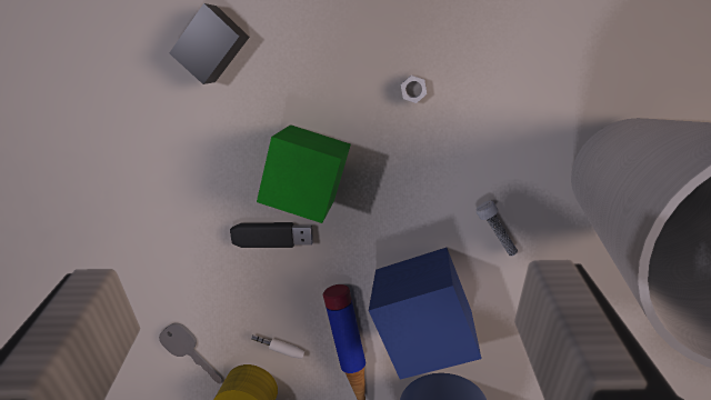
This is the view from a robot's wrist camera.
whats the distance gripper tips -> the plug @ (271, 235)
A) 26.7 cm
B) 12.8 cm
C) 8.8 cm
D) 18.5 cm
D
How big is the gap between the gripper tips and the block @ (302, 172)?
A) 13.9 cm
B) 27.2 cm
A
The cube @ (423, 315), left of the hand or right of it?
A) left
B) right
B
Quick one: lateral offset from the jaws to the bolt @ (496, 225)?
A) 8.7 cm to the right
B) 8.7 cm to the left
A
Would you need to slide right to line up with the cup @ (633, 210)?
A) No
B) Yes
B
How big is the gap between the gripper tips and the marker @ (346, 336)?
A) 10.3 cm
B) 19.7 cm
B
